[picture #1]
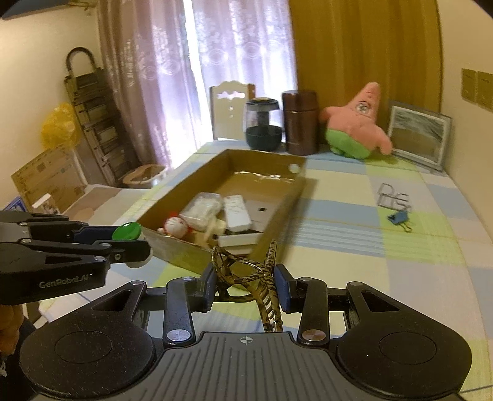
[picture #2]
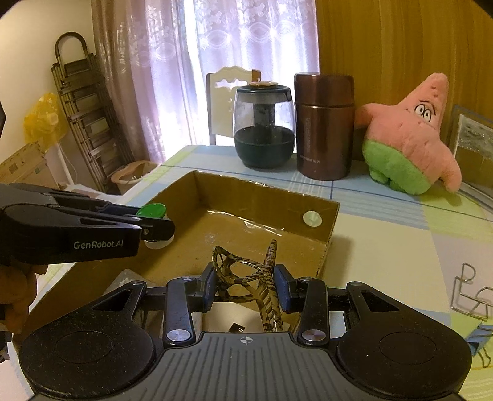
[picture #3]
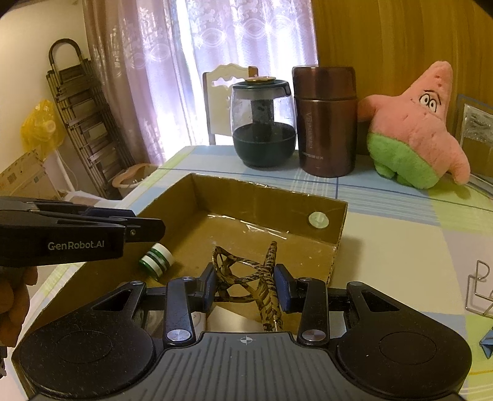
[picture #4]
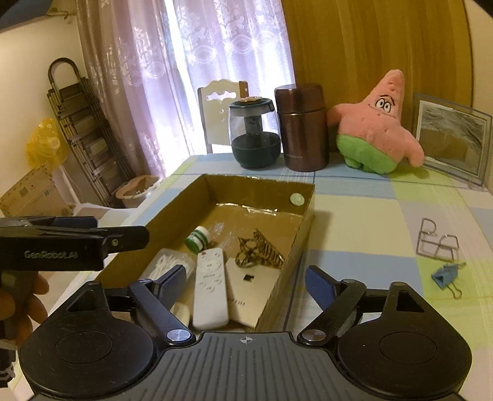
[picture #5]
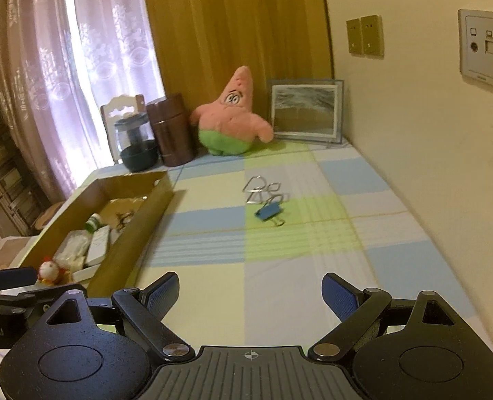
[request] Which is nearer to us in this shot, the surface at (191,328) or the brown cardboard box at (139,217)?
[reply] Pretty sure it's the surface at (191,328).
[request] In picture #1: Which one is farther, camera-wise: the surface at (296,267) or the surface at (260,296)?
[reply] Looks like the surface at (296,267).
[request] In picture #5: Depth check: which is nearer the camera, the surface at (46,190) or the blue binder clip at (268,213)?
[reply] The blue binder clip at (268,213) is closer to the camera.
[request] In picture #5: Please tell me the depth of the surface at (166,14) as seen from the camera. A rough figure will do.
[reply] It's 57 cm away.
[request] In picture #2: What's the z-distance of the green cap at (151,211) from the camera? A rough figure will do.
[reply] Its depth is about 20 cm.
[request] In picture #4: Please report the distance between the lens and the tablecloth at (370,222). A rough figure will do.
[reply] The tablecloth at (370,222) sits about 34 cm away.
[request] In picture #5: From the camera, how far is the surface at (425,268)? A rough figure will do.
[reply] It's 28 cm away.
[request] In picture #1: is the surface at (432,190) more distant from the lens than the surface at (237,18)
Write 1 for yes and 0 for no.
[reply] 0
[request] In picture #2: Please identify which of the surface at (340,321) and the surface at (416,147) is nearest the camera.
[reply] The surface at (340,321) is nearer.
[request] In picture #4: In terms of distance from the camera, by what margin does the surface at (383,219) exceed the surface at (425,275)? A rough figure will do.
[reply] The surface at (383,219) sits 10 cm further back.
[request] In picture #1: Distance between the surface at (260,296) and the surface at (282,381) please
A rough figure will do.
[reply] 8 cm
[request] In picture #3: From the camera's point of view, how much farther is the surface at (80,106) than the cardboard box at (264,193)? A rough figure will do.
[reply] I'd say 115 cm.
